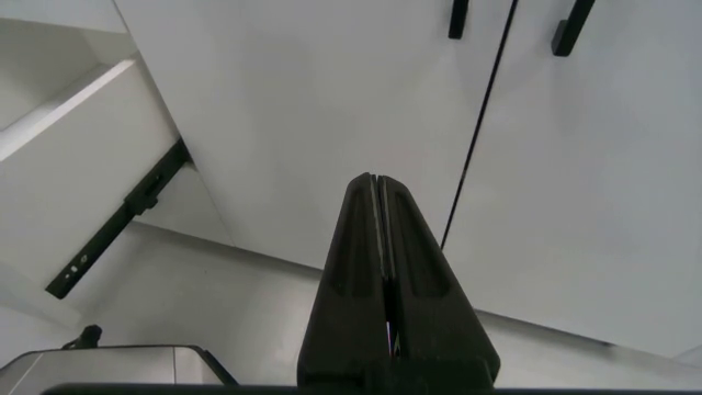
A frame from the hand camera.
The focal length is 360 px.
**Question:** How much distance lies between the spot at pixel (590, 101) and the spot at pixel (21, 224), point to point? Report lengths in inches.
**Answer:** about 20.9 in

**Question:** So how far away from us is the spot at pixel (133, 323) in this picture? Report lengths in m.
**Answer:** about 0.678 m

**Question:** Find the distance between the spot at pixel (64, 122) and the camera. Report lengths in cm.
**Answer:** about 36.6 cm

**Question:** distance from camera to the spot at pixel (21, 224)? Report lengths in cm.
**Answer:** about 34.8 cm

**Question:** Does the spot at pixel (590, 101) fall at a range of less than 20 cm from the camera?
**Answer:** no

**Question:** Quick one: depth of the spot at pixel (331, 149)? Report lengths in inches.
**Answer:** about 17.1 in

